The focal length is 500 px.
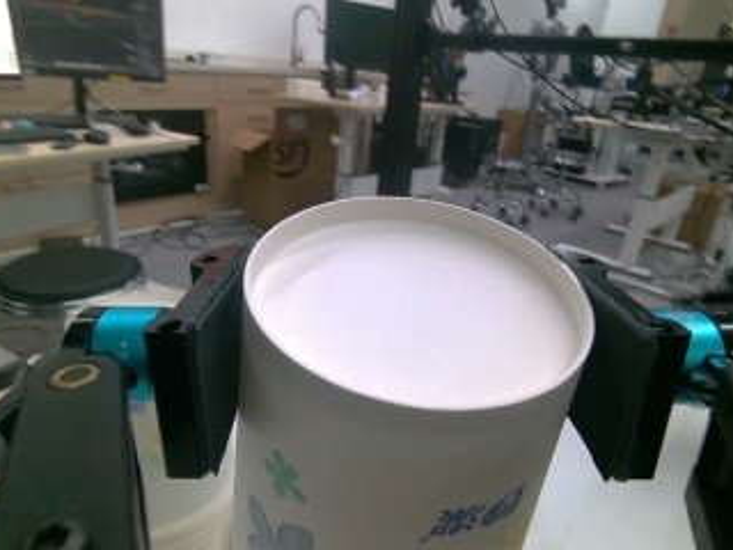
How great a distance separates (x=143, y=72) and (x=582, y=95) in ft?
16.322

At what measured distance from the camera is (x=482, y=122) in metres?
4.467

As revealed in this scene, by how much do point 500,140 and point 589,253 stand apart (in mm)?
2437

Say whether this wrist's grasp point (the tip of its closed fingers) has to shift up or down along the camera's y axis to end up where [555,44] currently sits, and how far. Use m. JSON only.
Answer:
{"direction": "up", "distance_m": 0.536}

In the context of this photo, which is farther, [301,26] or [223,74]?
[301,26]

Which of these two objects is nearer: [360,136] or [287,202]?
[360,136]

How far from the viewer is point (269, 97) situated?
2976mm

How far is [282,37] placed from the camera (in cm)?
342.9

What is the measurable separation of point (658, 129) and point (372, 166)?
66.35 inches

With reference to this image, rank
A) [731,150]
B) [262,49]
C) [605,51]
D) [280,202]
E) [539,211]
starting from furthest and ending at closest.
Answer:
1. [539,211]
2. [262,49]
3. [280,202]
4. [731,150]
5. [605,51]

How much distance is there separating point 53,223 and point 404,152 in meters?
1.278

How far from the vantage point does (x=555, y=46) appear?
3.783 feet

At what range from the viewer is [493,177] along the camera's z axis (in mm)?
4464

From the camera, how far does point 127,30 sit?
167.7cm

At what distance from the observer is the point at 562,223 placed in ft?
11.207

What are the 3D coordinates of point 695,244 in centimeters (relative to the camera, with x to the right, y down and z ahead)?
(197.9, -18.6, 305.1)

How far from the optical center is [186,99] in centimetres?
261.1

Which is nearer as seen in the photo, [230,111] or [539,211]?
[230,111]

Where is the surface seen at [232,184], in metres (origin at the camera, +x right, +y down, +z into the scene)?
(-0.815, -0.548, 2.987)

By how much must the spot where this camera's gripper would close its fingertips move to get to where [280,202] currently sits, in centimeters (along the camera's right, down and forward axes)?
(-47.8, -40.1, 259.3)

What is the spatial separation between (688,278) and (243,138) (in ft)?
7.960

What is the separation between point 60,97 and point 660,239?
3.357 meters

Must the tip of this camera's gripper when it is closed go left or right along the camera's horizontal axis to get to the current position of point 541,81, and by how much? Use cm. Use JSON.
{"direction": "right", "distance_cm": 136.2}

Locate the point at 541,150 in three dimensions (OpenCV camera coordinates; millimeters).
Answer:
(1544, -1104, 4444)

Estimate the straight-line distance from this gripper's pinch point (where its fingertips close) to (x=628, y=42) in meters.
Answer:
1.186

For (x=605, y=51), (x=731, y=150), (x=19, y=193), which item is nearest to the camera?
(x=605, y=51)

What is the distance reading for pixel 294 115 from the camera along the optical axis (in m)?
2.563
